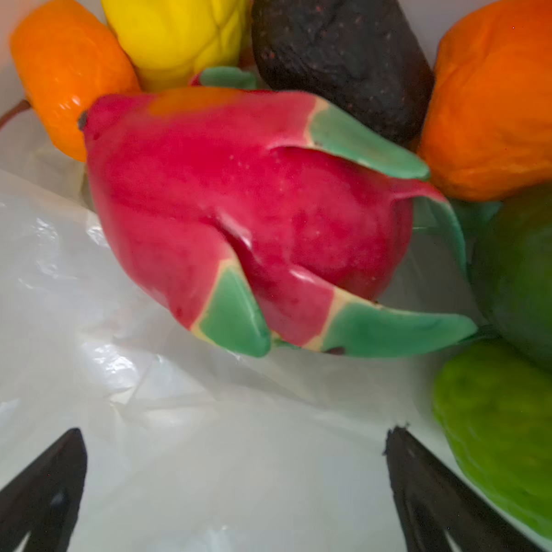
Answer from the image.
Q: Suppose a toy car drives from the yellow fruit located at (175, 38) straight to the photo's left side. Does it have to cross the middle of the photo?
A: no
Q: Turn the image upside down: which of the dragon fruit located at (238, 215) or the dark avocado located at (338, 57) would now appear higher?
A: the dragon fruit
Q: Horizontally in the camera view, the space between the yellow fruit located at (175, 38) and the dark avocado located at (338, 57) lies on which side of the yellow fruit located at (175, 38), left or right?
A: right
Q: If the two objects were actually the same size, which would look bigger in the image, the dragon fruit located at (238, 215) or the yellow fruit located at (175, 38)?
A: the dragon fruit
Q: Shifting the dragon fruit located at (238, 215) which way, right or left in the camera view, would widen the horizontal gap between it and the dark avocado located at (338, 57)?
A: left
